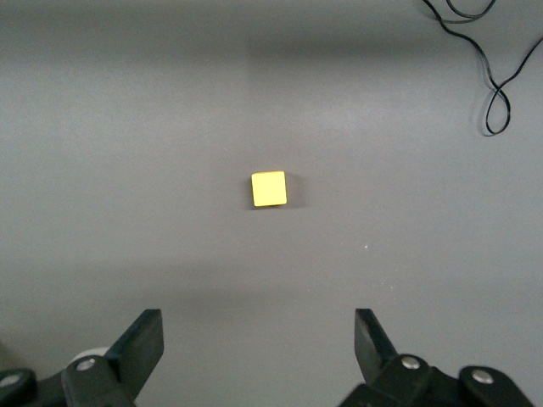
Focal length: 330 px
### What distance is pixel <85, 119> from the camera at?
54.9 cm.

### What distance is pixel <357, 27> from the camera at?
52.3 cm.

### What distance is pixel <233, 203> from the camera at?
56.0 cm.

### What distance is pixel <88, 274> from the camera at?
58.2 cm.

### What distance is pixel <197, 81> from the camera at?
53.7 cm.

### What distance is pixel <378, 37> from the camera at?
52.4 cm.

